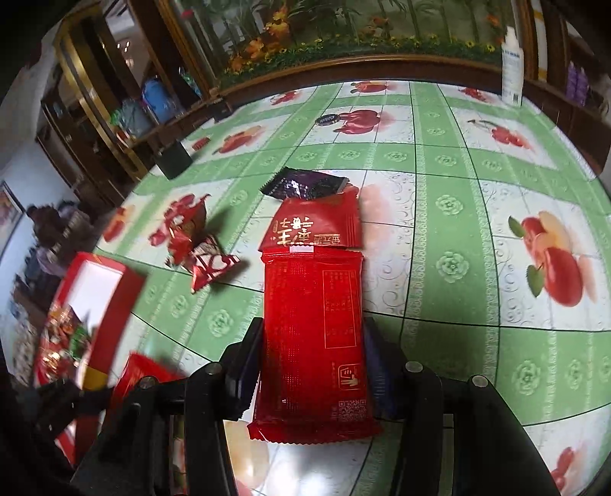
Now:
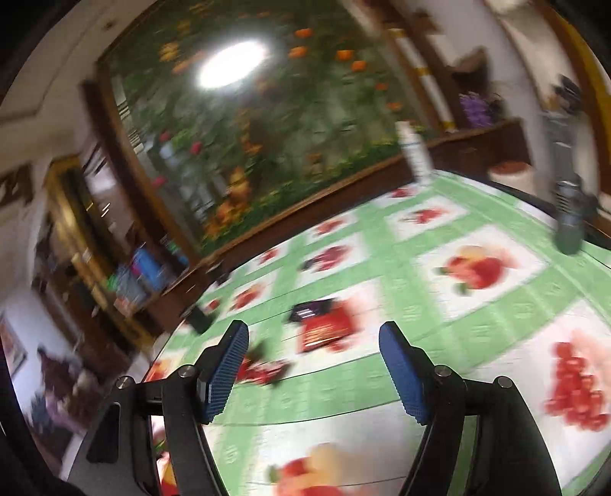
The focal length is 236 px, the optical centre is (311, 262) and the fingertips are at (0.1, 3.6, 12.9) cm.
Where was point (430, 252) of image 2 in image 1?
[502, 186]
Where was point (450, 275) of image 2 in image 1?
[521, 241]
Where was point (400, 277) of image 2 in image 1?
[452, 195]
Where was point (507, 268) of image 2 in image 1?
[584, 290]
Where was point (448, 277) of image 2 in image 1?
[518, 242]
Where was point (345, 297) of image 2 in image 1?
[363, 183]
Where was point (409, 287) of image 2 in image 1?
[460, 218]
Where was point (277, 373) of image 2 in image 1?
[224, 274]
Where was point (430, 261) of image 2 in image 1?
[501, 199]
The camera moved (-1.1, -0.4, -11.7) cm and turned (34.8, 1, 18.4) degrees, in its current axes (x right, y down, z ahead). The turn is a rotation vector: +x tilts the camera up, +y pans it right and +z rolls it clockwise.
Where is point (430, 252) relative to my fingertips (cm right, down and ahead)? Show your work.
In image 1: (502, 186)
Lens distortion: too large to triangulate
Depth ≈ 30.0 cm
Right of the camera ≈ 16.6 cm
Down from the camera ≈ -1.5 cm
From the fingertips = (right, down, depth) - fingertips = (16.6, -1.5, 30.0) - (0.1, 3.6, 12.9) = (16.5, -5.1, 17.1) cm
If I closed now, would that point be between the fingertips? no
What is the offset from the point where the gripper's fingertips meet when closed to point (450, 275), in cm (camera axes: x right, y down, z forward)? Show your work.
In image 1: (521, 241)
Lens distortion: too large to triangulate
Depth ≈ 24.3 cm
Right of the camera ≈ 16.3 cm
Down from the camera ≈ 1.5 cm
From the fingertips = (right, down, depth) - fingertips = (16.3, 1.5, 24.3) - (0.1, 3.6, 12.9) = (16.2, -2.1, 11.4) cm
If I closed now, would that point be between the fingertips? no
